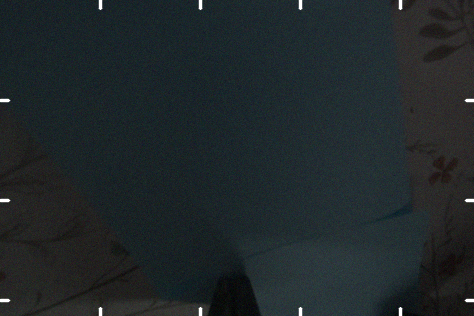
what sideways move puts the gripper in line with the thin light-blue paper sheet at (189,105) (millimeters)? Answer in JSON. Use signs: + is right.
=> {"right_mm": -13}
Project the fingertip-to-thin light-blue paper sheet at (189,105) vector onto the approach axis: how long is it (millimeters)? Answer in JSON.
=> {"estimate_mm": 10}
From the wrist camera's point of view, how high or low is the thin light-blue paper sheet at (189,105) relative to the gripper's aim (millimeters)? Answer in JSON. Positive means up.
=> {"up_mm": 66}
